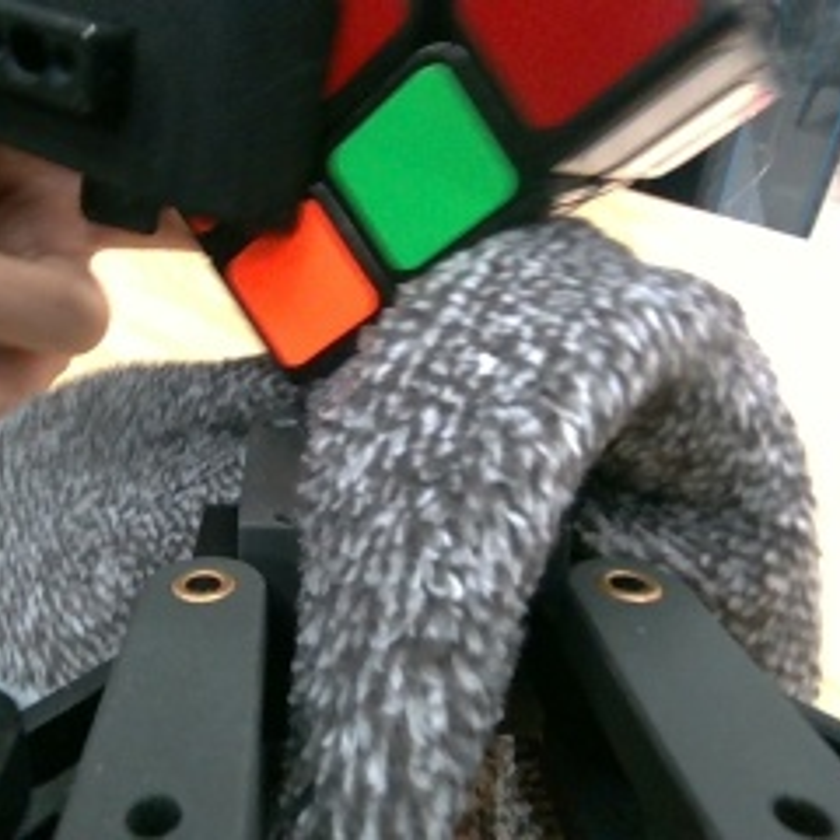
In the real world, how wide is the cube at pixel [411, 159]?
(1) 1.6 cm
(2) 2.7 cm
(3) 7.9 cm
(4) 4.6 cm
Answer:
(1) 1.6 cm
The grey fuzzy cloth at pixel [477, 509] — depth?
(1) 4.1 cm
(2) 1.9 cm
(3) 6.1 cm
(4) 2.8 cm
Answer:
(3) 6.1 cm
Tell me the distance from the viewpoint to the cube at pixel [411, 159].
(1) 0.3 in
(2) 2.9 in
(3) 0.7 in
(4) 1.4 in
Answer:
(2) 2.9 in
